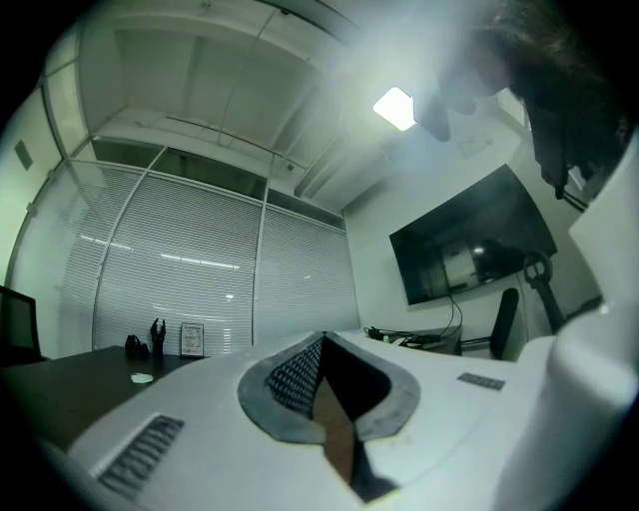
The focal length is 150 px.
[INFO] the point at (262, 214) or the point at (354, 319) in front: The point at (262, 214)
[INFO] the point at (217, 353) z-depth: 2.8 feet
[INFO] the point at (256, 167) / the point at (301, 215) distance: 2.9 feet
[INFO] range offset the point at (256, 167) behind the point at (443, 271): 2.2 feet
[INFO] depth of the point at (301, 215): 6.0 feet
[INFO] the point at (253, 271) camera range: 4.2 feet
[INFO] the point at (354, 319) ↔ the point at (443, 271) distance: 3.9 feet
